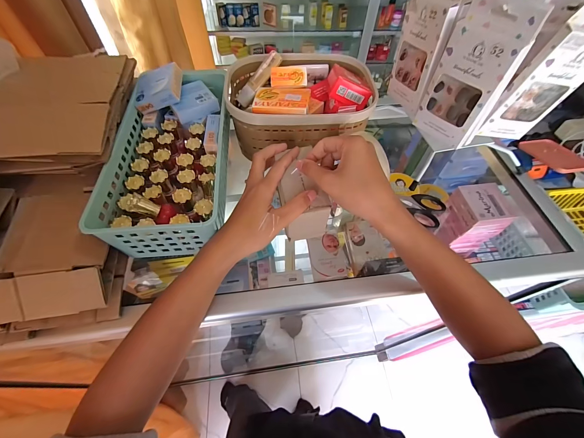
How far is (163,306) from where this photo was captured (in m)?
0.261

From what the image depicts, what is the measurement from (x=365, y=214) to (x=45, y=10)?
61.7 centimetres

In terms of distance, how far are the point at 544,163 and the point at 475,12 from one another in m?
0.668

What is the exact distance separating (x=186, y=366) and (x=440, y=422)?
103.7cm

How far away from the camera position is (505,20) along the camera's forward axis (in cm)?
24.6

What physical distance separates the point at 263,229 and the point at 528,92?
0.332m

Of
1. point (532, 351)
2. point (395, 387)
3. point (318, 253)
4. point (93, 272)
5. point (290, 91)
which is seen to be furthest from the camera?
point (395, 387)

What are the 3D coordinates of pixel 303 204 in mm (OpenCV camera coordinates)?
(13, -16, 288)

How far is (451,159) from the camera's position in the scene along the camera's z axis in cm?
62.6

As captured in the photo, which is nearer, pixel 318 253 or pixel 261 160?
pixel 261 160

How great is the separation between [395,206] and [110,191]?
320 millimetres

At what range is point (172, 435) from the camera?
88.6 centimetres

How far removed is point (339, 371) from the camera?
117.4cm

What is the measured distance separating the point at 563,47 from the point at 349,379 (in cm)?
125.6

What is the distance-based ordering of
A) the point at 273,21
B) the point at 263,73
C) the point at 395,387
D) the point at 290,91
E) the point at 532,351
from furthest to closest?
the point at 273,21 → the point at 395,387 → the point at 263,73 → the point at 290,91 → the point at 532,351

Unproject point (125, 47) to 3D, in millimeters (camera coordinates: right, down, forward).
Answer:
(-515, -531, 817)

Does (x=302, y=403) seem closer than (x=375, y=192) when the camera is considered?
No

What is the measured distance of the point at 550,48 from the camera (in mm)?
254

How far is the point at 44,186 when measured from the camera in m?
0.317

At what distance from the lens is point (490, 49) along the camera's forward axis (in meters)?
0.257

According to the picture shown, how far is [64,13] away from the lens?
1.499 ft

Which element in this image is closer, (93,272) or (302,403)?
(93,272)

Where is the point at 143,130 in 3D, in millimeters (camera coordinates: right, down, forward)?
(-215, -128, 382)
